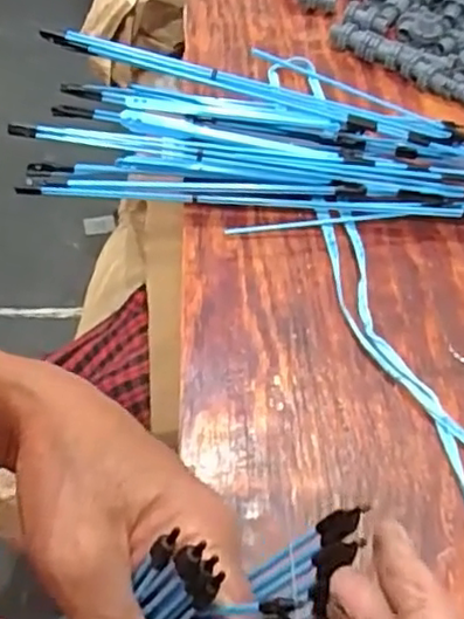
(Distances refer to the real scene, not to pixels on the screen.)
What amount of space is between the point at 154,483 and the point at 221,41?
17.61 inches

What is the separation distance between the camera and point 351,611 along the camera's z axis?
21.9 cm

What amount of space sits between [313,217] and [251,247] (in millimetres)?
47

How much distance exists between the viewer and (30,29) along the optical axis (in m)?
1.939

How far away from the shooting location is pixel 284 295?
449mm

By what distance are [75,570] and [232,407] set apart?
152mm

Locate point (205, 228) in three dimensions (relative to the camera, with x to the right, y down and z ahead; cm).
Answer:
(-1.8, -5.5, 47.0)

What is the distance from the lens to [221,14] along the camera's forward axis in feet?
2.050

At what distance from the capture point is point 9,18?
6.476 feet

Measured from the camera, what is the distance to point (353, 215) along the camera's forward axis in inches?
18.83

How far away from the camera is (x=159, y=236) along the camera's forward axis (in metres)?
0.696

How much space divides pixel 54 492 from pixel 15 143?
1498 mm

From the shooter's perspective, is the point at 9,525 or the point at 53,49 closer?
the point at 9,525

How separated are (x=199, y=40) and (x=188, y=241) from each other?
244mm

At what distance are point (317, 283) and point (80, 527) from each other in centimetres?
23.2

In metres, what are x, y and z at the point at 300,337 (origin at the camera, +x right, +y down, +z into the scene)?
(0.040, 0.013, 0.431)

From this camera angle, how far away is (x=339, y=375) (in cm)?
42.1

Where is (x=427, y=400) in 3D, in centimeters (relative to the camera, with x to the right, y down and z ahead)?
(10.4, 4.4, 40.7)

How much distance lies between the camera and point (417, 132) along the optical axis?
1.533 ft
